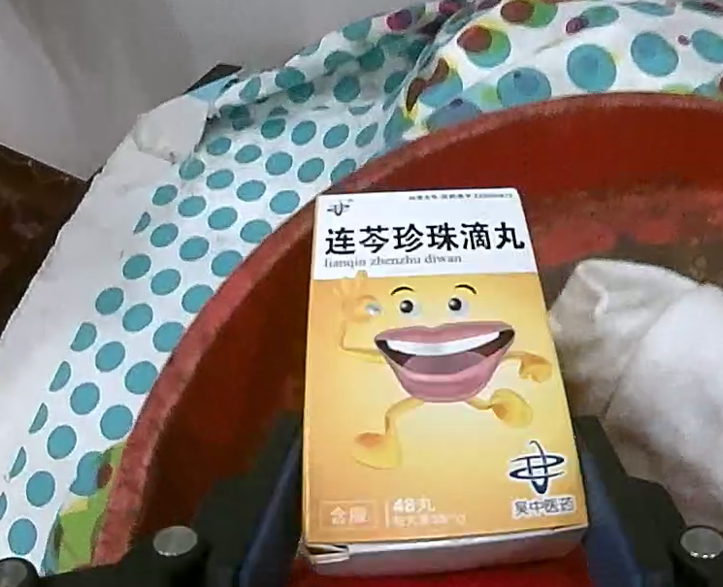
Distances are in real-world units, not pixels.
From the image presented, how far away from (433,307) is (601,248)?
10.2 centimetres

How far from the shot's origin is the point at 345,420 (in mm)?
115

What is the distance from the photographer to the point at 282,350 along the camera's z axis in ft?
0.567

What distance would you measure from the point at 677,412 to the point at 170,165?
0.476 metres

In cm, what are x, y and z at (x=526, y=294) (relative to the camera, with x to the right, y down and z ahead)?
(3.6, 0.0, 12.7)

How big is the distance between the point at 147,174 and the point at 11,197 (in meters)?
0.550

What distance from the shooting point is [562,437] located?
0.348 ft

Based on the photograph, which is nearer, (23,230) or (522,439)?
(522,439)

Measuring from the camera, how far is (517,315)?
12.5cm

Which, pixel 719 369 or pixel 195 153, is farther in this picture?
pixel 195 153

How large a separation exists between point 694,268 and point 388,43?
0.310m

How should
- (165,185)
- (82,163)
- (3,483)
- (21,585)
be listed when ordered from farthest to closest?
1. (82,163)
2. (165,185)
3. (3,483)
4. (21,585)

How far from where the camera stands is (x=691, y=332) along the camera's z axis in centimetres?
12.1

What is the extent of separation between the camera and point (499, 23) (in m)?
0.289

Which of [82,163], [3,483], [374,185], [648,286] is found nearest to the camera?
[648,286]

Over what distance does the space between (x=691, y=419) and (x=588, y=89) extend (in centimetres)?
18.1

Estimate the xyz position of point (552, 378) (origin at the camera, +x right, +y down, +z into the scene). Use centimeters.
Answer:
(3.8, 1.7, 11.4)

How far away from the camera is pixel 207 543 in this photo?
0.081 metres

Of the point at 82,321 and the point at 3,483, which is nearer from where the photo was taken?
the point at 3,483

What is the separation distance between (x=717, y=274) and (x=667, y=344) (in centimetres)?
9.0

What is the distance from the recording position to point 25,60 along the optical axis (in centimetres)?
87.1

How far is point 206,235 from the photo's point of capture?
17.44 inches

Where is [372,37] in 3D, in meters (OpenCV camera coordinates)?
(0.005, -0.193, 0.422)
